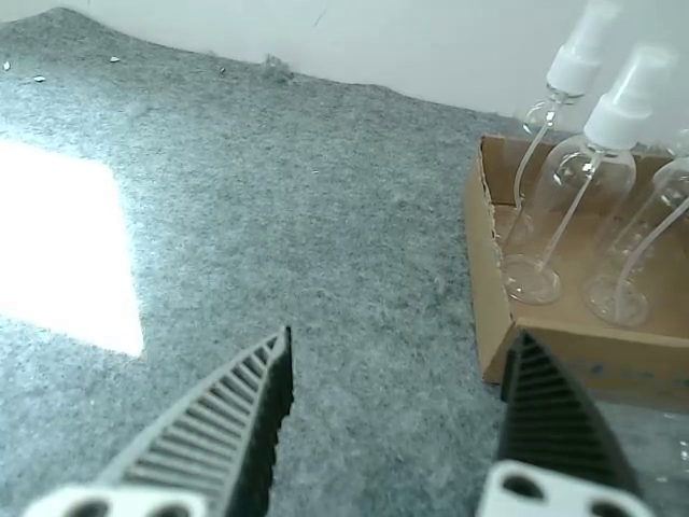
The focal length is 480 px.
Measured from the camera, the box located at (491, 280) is 252mm away.
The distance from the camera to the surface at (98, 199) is 327mm.
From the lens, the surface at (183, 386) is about 237mm away.
